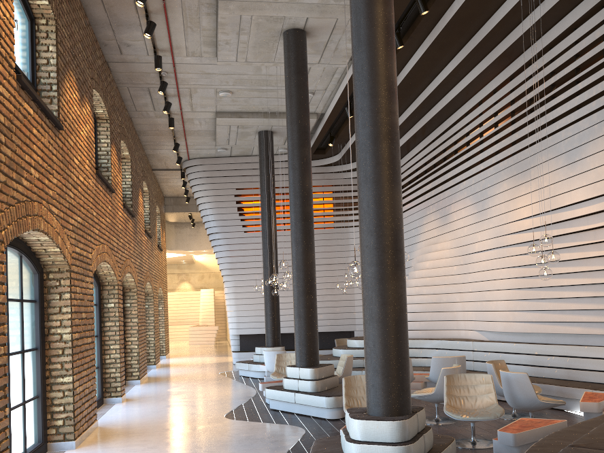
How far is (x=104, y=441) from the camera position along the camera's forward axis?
24.7 feet

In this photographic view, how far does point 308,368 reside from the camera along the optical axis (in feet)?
29.2

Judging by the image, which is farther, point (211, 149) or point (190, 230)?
point (190, 230)

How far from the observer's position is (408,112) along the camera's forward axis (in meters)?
13.0

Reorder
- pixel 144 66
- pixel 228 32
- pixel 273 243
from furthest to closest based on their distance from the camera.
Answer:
pixel 273 243, pixel 144 66, pixel 228 32

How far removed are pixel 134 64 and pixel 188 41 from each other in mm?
1429

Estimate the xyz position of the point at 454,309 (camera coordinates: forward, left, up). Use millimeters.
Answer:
(11671, -2988, -1623)

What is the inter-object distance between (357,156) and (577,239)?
466 centimetres

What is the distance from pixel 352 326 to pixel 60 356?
11025 millimetres

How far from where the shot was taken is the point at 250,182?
1792 centimetres

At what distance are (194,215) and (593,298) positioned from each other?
22026 mm

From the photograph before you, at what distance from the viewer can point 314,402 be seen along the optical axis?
849 cm

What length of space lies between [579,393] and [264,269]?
819cm

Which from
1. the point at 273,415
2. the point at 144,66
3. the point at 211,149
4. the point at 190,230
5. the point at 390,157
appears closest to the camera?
the point at 390,157

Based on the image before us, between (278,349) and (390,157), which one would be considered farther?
(278,349)

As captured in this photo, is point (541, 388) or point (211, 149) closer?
point (541, 388)

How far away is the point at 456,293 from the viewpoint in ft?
38.2

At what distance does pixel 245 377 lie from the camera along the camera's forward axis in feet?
47.0

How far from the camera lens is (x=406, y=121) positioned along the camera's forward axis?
13.3m

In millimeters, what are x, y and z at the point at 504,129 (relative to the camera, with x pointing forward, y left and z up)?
(10367, -3427, 1626)

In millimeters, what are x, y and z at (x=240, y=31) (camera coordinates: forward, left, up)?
(9813, 968, 3045)

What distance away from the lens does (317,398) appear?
333 inches

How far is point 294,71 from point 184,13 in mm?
1845
